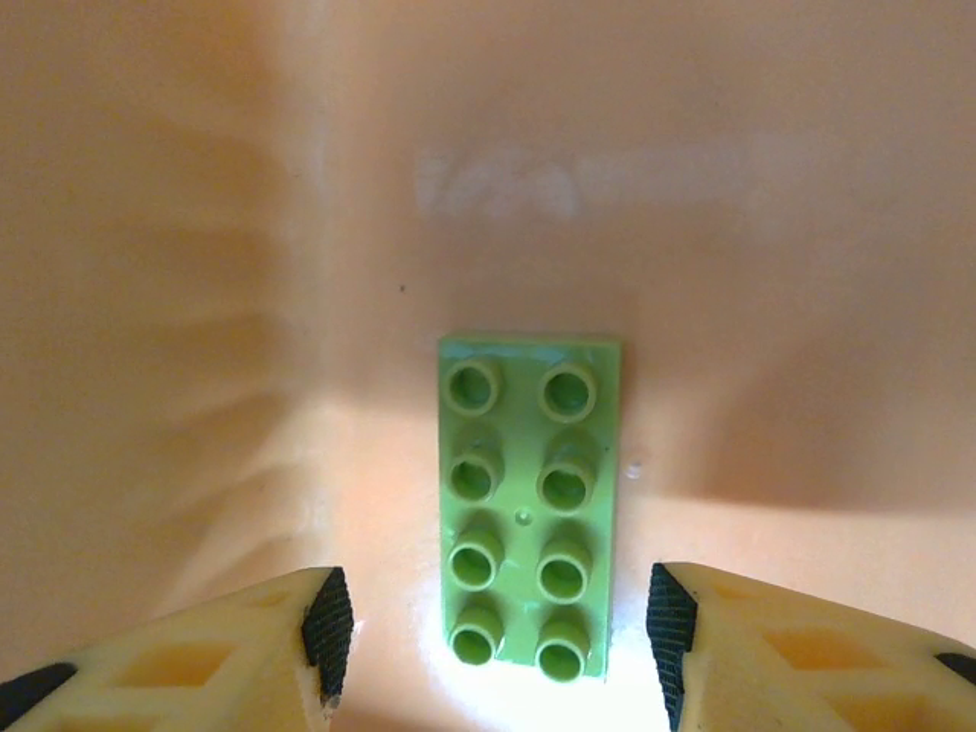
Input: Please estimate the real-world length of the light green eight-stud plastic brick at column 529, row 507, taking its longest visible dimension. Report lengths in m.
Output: 0.063 m.
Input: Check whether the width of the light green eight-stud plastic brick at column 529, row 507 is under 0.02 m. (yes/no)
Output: No.
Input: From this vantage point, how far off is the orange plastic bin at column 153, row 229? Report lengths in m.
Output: 0.089 m.
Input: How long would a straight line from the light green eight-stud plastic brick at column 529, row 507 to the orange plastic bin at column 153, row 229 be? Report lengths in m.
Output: 0.075 m.
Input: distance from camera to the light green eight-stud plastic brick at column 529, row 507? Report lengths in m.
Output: 0.106 m.
